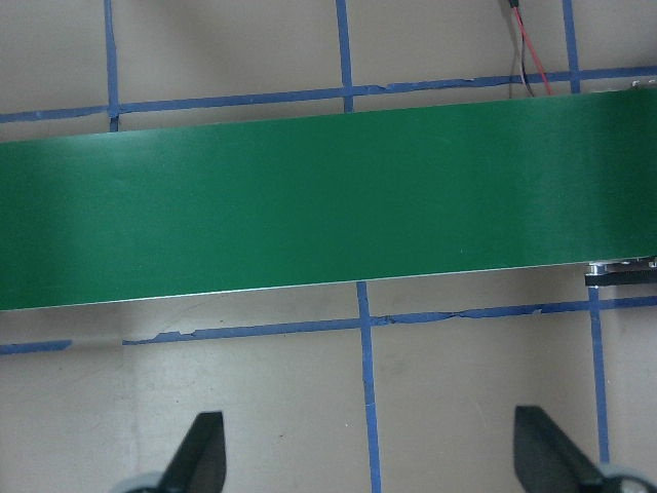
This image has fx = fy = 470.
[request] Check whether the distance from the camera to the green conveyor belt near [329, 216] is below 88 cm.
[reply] Yes
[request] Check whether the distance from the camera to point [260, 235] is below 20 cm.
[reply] No
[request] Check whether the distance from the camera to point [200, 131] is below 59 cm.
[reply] Yes
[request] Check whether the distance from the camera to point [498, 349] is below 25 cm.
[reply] No
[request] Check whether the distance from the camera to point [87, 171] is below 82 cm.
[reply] Yes
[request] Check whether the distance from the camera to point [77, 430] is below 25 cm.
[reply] No
